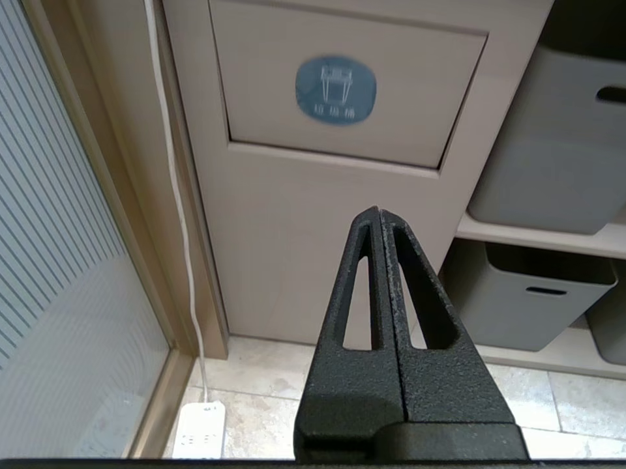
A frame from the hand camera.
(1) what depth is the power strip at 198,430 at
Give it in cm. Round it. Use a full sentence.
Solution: The estimated depth of the power strip at 198,430 from the camera is 87 centimeters.
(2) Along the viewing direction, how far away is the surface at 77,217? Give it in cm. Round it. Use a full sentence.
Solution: The surface at 77,217 has a depth from the camera of 52 centimeters.
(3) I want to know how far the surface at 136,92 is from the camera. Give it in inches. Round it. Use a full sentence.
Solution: Relative to the camera, the surface at 136,92 sits at a depth of 20 inches.
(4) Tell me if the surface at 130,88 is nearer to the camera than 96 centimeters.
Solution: yes
